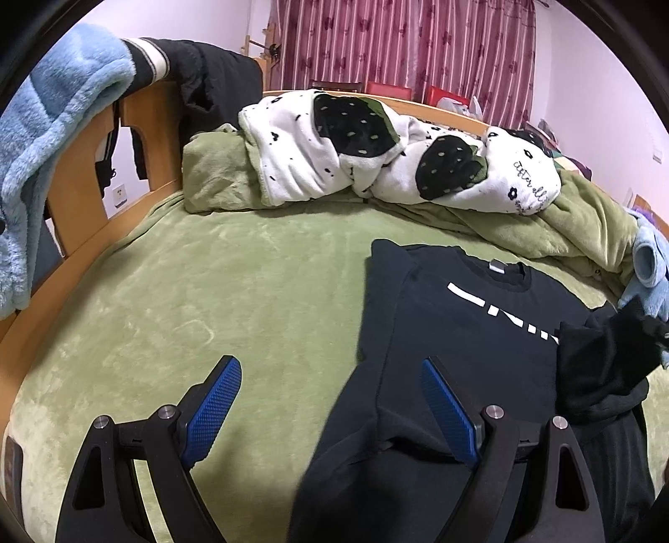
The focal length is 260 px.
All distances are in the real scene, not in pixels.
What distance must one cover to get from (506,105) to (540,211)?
2082 mm

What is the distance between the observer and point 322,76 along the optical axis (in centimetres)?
155.4

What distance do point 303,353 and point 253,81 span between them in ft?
2.457

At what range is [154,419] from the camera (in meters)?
0.063

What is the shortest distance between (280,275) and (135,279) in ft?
0.749

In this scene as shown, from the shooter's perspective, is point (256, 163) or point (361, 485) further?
point (256, 163)

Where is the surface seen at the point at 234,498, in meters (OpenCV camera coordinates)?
(-0.073, 0.158, 0.136)

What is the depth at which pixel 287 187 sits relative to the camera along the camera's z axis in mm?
432

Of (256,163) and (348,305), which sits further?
(256,163)

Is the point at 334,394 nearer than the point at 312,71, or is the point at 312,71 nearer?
the point at 334,394

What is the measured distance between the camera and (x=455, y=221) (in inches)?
19.03

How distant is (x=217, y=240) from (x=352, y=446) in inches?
14.42

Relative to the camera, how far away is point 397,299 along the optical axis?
0.279 m

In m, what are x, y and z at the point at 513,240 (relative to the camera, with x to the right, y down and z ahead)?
(0.387, -0.105, 0.437)

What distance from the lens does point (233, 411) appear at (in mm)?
194

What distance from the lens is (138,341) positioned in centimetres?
23.1

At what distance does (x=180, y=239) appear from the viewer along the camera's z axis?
38.7 centimetres

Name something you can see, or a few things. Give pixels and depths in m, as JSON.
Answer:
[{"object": "small grey neck label", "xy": [498, 267], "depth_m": 0.391}, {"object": "bare green bed cover", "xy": [201, 301], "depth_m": 0.289}, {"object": "white blanket", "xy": [376, 159], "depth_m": 0.414}]
